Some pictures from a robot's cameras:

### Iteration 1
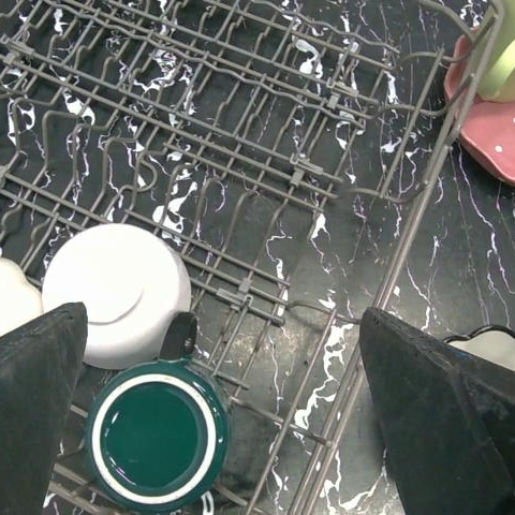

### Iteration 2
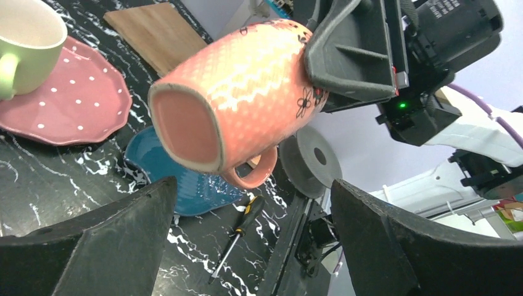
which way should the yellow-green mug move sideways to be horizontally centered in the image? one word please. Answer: right
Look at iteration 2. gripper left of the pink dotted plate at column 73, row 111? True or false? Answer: false
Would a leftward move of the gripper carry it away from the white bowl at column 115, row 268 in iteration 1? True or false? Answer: false
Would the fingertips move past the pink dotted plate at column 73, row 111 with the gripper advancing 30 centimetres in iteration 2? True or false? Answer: true
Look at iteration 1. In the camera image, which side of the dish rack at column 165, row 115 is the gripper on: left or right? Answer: right
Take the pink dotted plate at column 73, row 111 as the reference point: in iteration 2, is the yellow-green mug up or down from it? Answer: up
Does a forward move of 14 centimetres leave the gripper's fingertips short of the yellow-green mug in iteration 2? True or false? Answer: true
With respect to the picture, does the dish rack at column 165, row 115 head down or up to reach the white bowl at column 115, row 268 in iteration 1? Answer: down
